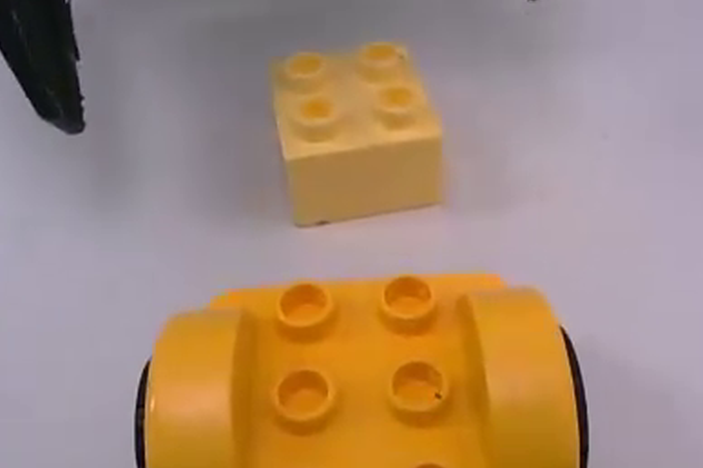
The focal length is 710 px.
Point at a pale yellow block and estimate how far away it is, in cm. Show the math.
Position in the image: (365, 178)
Opposite edges: (346, 53), (373, 214)
Size in pixels = √((373 - 346)² + (214 - 53)²) = 163 px
Real size ≈ 3.6 cm
Depth = focal length · real size / size in pixels = 710 · 3.6 / 163 = 15.7 cm
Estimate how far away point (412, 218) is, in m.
0.154
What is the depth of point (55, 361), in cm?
13.3
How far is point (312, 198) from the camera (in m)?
0.148
